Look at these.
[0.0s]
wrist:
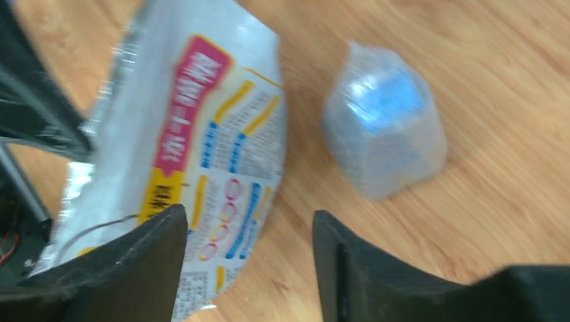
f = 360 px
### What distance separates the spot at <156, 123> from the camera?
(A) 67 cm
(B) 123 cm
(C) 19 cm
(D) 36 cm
(C)

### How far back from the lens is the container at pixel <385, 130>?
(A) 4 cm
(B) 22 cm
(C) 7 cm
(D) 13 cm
(B)

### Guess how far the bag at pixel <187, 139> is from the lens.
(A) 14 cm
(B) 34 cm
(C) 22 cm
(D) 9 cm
(C)

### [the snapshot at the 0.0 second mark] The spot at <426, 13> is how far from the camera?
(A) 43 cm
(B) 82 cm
(A)

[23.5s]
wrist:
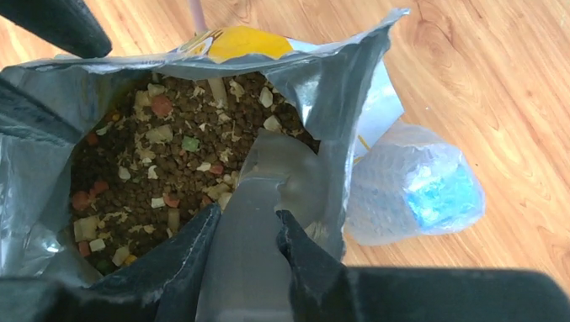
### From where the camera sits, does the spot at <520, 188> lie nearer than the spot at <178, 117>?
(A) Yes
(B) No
(B)

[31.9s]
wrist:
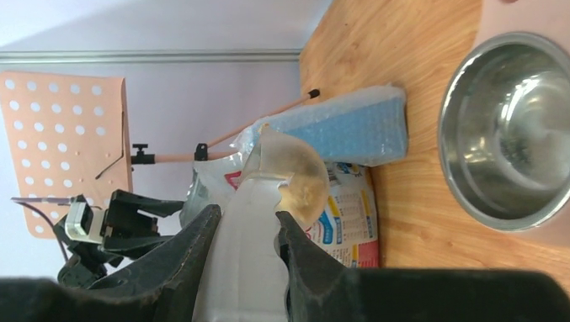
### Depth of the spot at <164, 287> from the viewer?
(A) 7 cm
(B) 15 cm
(A)

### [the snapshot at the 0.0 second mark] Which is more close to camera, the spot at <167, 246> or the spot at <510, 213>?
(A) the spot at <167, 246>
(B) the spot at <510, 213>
(A)

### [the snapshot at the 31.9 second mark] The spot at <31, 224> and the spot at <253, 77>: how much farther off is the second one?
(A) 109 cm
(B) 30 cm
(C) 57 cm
(B)

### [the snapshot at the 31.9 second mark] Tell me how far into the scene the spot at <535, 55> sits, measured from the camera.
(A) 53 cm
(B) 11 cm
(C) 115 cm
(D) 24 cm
(D)

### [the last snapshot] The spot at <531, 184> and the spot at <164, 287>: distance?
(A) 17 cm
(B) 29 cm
(B)

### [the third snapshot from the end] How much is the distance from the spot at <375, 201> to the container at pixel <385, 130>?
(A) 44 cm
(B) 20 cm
(B)

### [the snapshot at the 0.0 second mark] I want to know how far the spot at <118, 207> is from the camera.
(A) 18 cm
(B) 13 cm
(A)

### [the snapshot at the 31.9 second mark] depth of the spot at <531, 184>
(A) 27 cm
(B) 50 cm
(A)

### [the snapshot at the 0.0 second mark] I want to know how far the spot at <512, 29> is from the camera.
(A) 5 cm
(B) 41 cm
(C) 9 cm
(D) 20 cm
(B)

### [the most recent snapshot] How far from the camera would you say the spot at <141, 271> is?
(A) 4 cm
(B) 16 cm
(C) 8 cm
(C)

